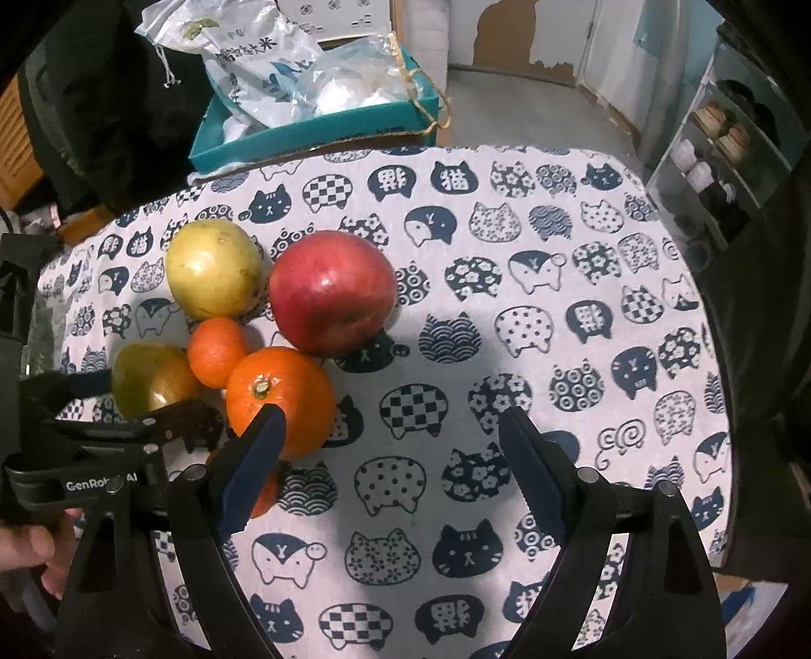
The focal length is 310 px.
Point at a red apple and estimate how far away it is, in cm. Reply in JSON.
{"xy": [330, 287], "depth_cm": 14.5}
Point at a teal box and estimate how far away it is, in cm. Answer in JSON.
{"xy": [209, 154], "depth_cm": 31.8}
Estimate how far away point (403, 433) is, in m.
0.18
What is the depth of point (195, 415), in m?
0.15
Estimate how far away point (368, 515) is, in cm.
15.8
